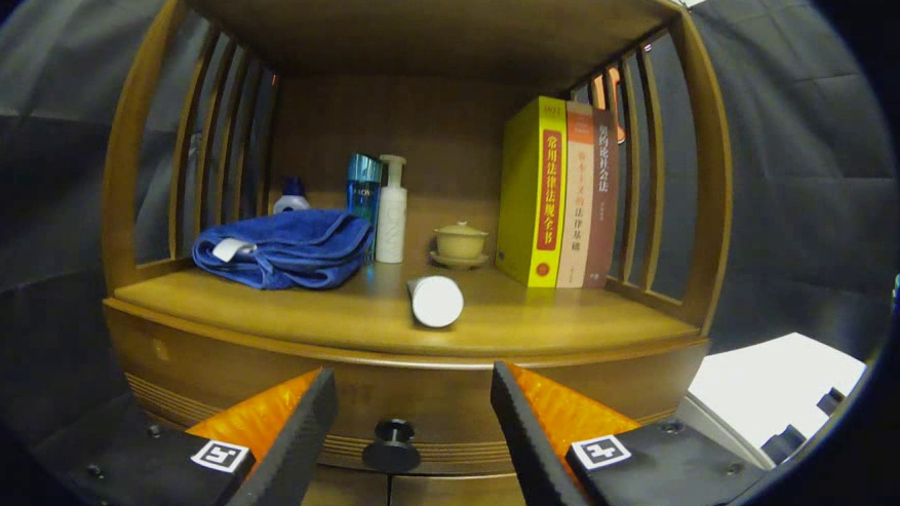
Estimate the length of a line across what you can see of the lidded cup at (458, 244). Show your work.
Actual size ≈ 8.1 cm
Edge pixels: (431, 244), (484, 244)
Apparent size = 484 - 431 = 53 px
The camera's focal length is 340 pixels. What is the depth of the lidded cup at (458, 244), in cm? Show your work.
Depth = focal length * actual size / apparent size = 340 * 8.1 / 53 = 52.0 cm
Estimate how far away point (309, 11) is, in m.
0.308
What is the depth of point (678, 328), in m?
0.223
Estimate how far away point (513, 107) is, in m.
0.547
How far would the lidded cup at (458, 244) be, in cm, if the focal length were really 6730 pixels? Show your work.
Depth = focal length * actual size / apparent size = 6730 * 8.1 / 53 = 1028.5 cm
